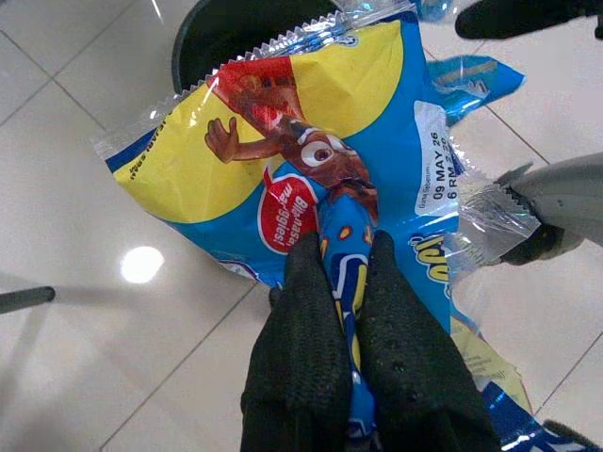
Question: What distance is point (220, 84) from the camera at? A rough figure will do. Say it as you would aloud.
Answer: nine centimetres

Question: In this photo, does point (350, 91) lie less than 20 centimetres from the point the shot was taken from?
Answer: yes

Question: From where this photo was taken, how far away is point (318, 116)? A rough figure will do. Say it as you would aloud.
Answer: ten centimetres

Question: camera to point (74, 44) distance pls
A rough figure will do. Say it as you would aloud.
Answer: seventy-three centimetres

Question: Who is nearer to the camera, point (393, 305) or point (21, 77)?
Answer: point (393, 305)

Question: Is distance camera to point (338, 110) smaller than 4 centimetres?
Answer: no

